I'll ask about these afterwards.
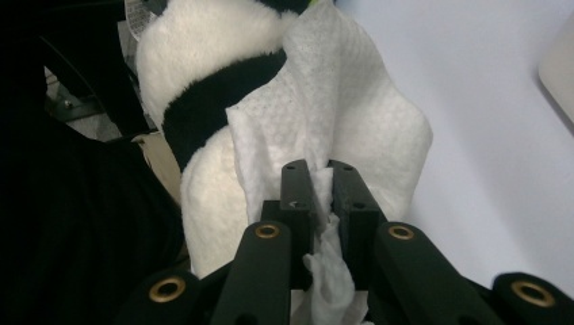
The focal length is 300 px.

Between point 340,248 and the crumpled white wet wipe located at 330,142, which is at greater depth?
The crumpled white wet wipe located at 330,142 is more distant.
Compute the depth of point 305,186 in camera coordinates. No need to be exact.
Looks like 89 mm.
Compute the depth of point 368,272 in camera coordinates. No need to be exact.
I'd say 77 mm.
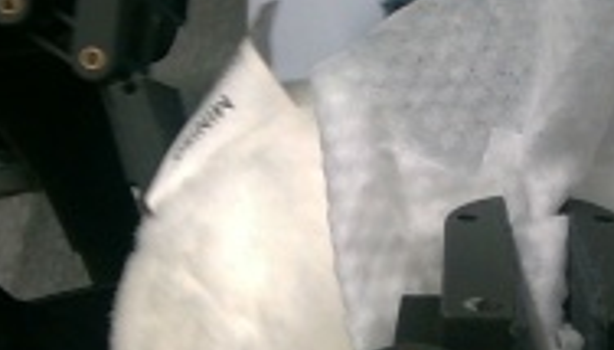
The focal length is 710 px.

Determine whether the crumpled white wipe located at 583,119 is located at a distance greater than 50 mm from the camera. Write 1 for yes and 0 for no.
1
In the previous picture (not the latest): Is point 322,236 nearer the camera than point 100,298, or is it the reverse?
Point 322,236, I think.
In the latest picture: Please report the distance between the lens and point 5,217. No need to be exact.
1444 mm or so.
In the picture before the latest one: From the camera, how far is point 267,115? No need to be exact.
Around 117 mm.
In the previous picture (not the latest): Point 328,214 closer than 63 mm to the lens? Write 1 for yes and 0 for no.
0
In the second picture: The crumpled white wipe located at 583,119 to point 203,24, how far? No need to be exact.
That's roughly 1673 mm.
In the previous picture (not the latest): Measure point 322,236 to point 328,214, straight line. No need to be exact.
Somewhere around 12 mm.
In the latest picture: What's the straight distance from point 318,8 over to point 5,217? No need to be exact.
1100 mm or so.
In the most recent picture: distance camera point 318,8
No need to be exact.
It's roughly 513 mm from the lens.
